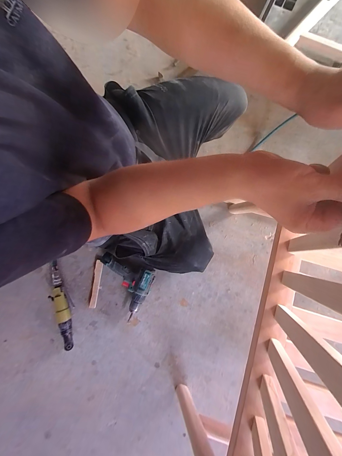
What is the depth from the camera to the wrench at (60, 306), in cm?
69.4
